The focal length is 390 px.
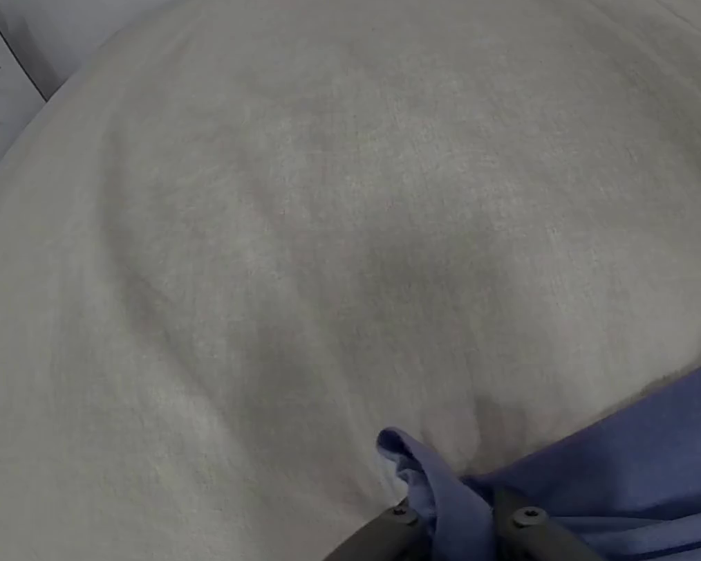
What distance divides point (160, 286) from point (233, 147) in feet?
0.253

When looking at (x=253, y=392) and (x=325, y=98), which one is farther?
(x=325, y=98)

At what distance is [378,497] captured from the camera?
0.092m

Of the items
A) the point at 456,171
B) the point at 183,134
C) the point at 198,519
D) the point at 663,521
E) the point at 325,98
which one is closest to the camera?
the point at 663,521

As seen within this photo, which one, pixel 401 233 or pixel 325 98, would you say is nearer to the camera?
pixel 401 233

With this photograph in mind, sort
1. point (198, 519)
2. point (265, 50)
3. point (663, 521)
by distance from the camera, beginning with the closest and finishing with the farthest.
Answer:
point (663, 521)
point (198, 519)
point (265, 50)

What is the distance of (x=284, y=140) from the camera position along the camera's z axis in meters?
0.180

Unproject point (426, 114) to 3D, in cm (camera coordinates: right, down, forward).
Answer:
(2.9, -7.2, 16.0)

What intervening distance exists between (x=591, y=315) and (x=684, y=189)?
0.224 feet

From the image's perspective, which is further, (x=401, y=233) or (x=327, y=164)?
(x=327, y=164)

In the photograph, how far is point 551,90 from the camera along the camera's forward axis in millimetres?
148

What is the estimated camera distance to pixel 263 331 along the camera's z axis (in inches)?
5.08

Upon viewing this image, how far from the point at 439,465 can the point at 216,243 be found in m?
0.120

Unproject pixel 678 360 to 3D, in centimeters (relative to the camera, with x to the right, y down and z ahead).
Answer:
(8.9, 2.1, 7.9)

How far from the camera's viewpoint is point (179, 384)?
0.131 metres

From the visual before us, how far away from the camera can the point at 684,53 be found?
144mm

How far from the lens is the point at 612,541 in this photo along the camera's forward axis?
0.226 ft

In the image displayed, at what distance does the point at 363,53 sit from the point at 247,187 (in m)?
0.108

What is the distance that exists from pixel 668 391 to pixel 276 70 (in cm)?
25.9

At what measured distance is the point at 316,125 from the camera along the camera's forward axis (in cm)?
17.9

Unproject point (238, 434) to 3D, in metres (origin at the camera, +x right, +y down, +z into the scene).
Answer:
(-0.037, 0.045, 0.114)

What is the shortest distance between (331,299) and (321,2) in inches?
11.87

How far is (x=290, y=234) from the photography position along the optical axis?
0.480ft
